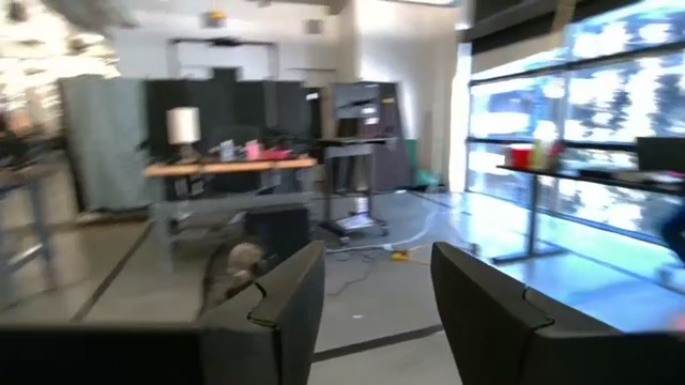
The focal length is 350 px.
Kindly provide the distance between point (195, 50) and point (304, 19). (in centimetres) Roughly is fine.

147 centimetres

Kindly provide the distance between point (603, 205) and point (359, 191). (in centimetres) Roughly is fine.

231 centimetres

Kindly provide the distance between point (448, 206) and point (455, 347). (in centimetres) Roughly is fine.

446 centimetres

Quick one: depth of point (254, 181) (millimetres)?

2754 millimetres

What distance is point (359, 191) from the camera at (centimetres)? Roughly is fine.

343 centimetres

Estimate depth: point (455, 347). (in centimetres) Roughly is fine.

9 centimetres

